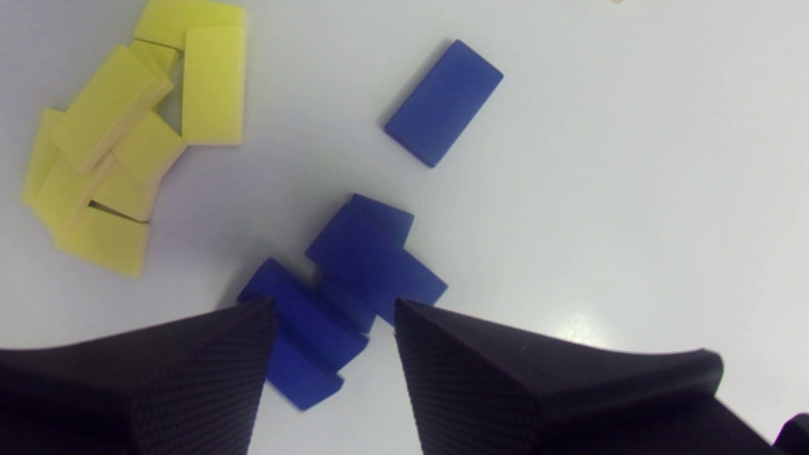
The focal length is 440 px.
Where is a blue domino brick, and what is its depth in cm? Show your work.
Position in the image: (435, 114)
Edge pixels: (419, 83), (468, 122)
Size in the image = sqrt((468 - 419)^2 + (122 - 83)^2) = 63 px
Actual size: about 2.1 cm
Depth = focal length * actual size / size in the image = 440 * 2.1 / 63 = 14.7 cm
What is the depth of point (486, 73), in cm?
13.9
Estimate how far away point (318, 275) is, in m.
0.14
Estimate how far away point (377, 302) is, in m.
0.14
